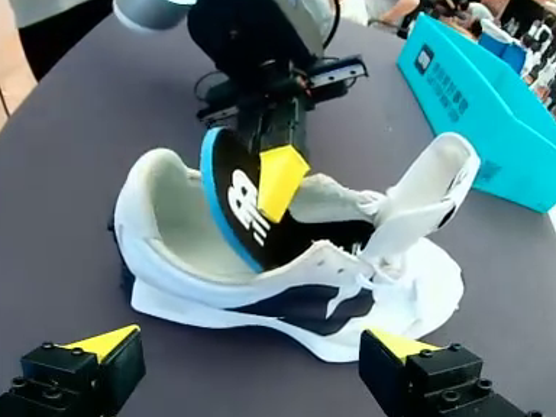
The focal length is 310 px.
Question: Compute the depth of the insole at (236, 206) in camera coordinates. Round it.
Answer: I'd estimate 15 cm.

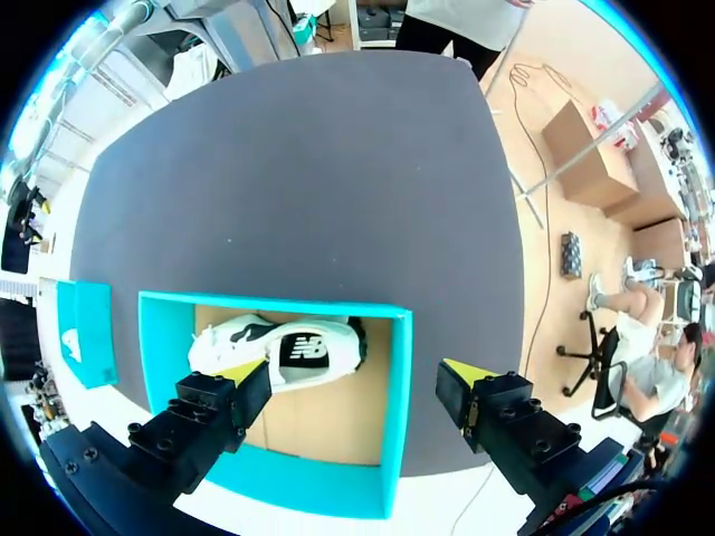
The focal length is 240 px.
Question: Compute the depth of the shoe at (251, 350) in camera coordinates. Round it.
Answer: I'd estimate 26 cm.

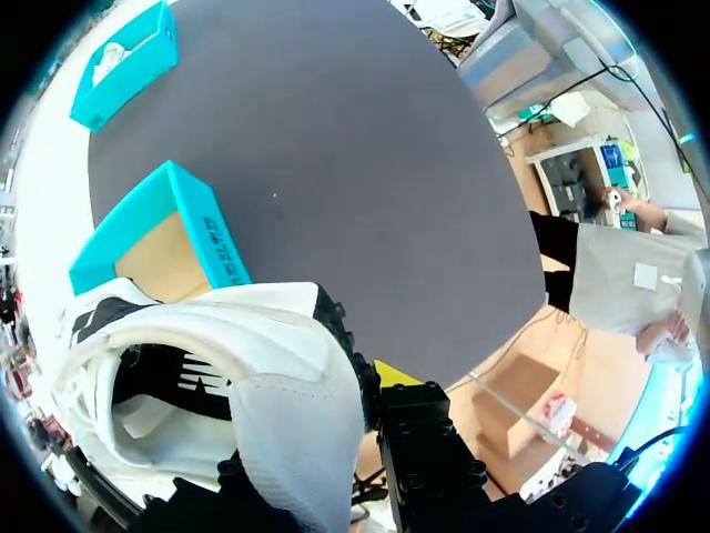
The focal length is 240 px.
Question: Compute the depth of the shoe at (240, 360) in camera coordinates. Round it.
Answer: I'd estimate 6 cm.

